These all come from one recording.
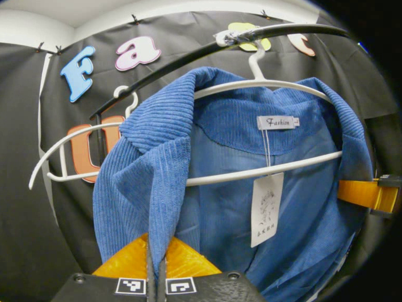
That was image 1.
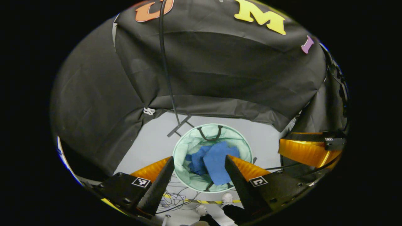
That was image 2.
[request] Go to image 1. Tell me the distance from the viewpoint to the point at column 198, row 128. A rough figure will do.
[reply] Around 0.15 meters.
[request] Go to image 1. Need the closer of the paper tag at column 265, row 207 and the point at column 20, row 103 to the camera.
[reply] the paper tag at column 265, row 207
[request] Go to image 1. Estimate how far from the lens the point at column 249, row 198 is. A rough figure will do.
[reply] Roughly 0.16 meters from the viewpoint.
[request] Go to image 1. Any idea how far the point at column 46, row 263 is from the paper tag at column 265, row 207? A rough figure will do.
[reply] Roughly 0.95 meters in a straight line.
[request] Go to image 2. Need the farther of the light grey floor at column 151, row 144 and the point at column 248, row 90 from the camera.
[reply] The light grey floor at column 151, row 144 is the more distant one.
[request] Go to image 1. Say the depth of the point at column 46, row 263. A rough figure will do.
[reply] It's about 0.34 meters away.
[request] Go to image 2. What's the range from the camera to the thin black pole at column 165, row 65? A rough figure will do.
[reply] I'd estimate 0.40 meters.
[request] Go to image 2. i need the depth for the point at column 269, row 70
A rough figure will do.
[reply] 0.46 meters from the camera.
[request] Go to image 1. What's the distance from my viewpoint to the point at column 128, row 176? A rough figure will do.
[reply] 0.11 meters.
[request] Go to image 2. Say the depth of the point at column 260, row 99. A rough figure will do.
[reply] I'd say 0.69 meters.
